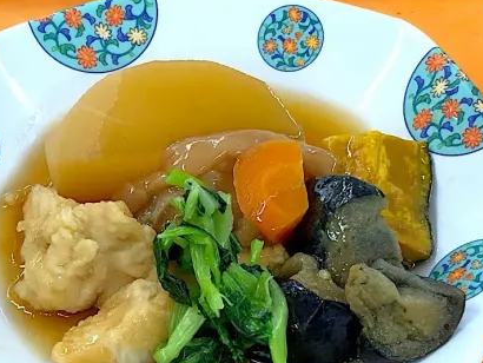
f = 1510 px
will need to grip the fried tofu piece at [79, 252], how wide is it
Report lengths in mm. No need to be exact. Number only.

44

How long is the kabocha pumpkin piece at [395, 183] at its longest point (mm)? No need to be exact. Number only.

49

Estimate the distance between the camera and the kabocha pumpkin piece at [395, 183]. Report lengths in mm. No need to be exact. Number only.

518

